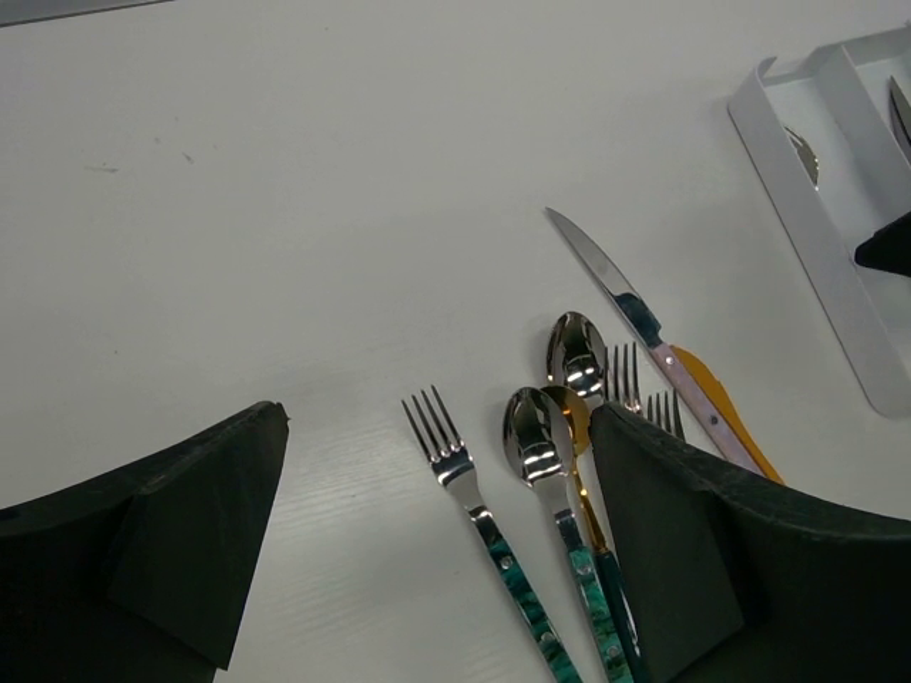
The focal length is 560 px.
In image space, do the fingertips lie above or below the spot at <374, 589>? above
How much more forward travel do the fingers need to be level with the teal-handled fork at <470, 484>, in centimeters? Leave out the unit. 6.5
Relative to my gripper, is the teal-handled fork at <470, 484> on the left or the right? right
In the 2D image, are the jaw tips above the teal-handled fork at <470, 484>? yes
